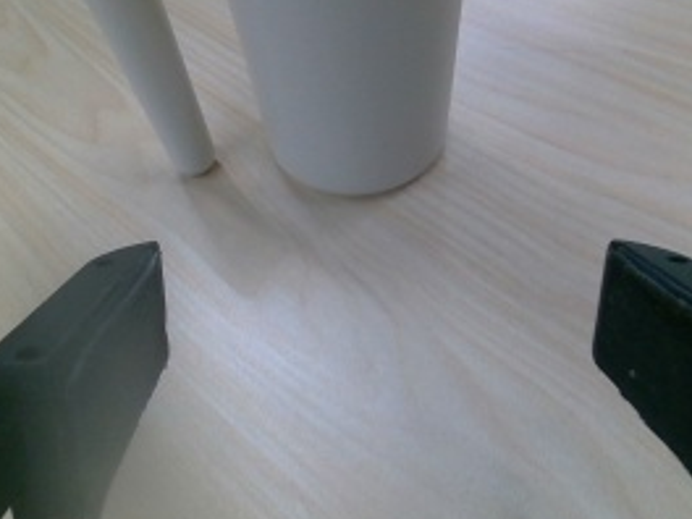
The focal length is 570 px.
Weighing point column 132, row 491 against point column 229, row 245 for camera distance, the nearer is point column 132, row 491.
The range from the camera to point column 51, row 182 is 23.5 cm.
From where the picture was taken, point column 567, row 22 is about 26.3 cm away.
